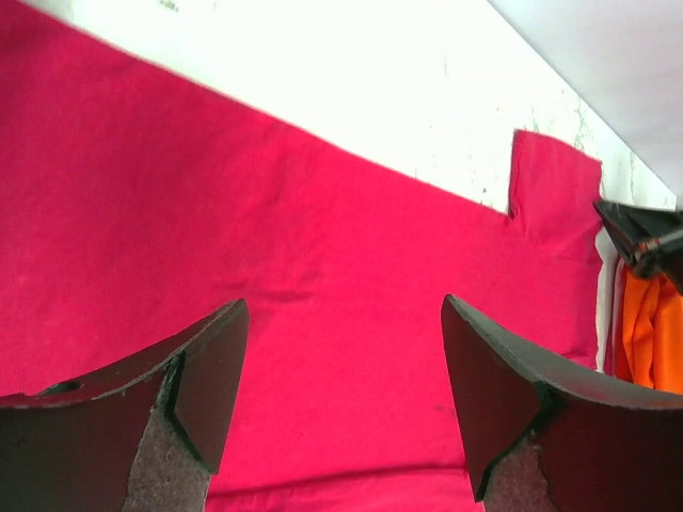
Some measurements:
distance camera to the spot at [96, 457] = 6.0cm
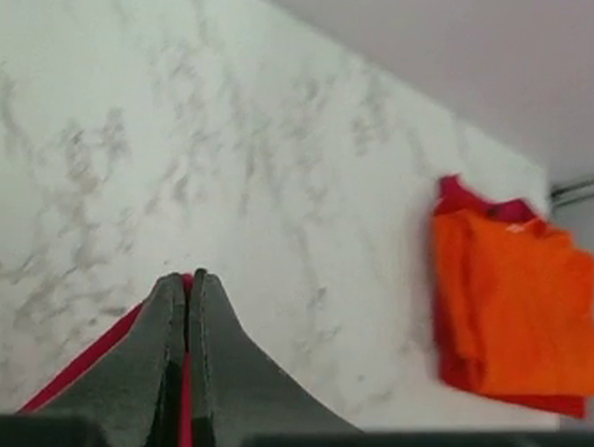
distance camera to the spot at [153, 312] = 11.7cm
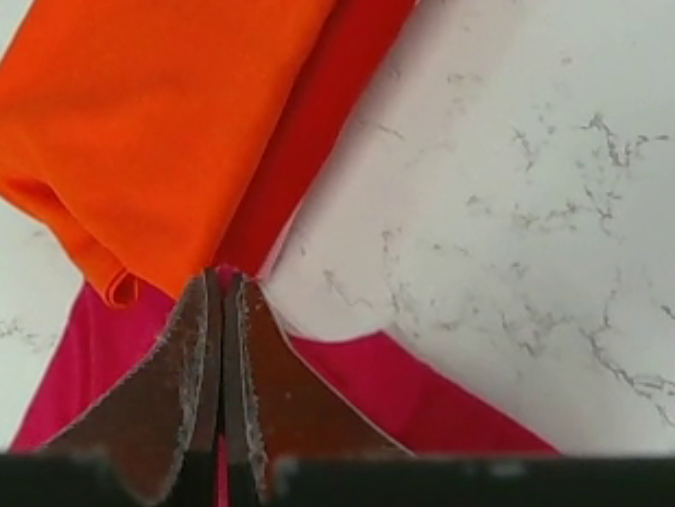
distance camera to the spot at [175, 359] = 10.5cm
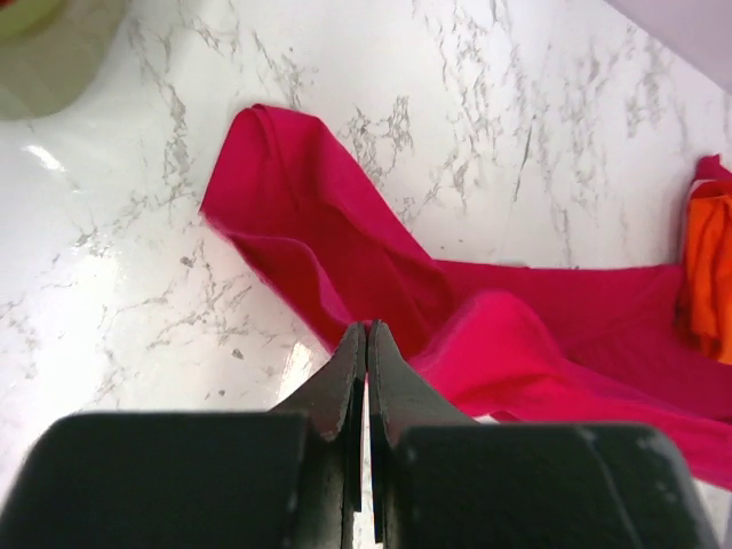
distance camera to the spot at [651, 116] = 56.1cm
